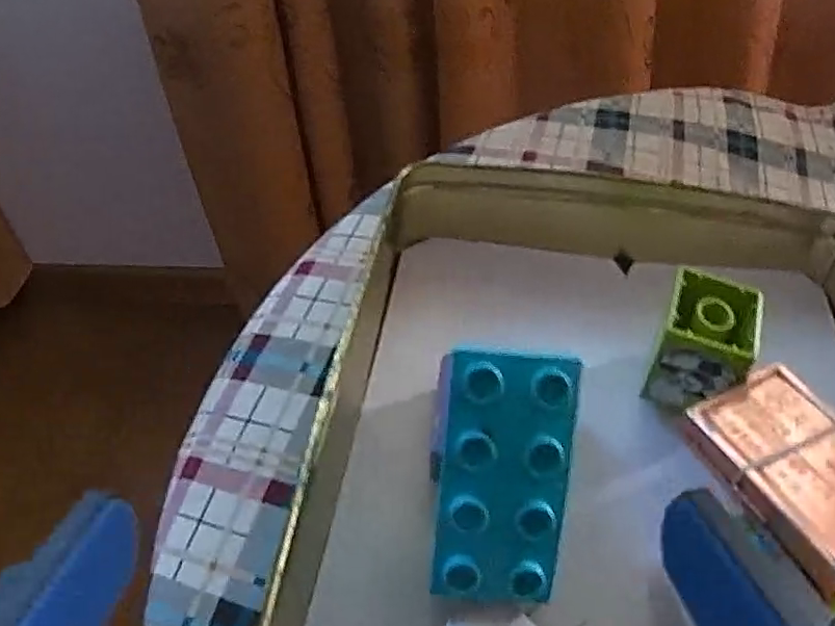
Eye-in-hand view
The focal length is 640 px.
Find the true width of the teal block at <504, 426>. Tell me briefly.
Around 3.2 cm, I'd say.

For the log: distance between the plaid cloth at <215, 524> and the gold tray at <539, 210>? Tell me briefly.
Estimated: 17.1 cm.

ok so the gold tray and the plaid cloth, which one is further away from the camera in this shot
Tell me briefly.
The gold tray is the farther one.

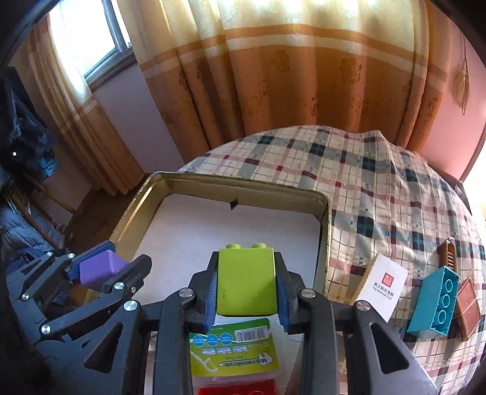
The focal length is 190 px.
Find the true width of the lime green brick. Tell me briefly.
Around 3.1 cm, I'd say.

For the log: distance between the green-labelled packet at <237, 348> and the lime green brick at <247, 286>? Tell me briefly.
Estimated: 6.0 cm.

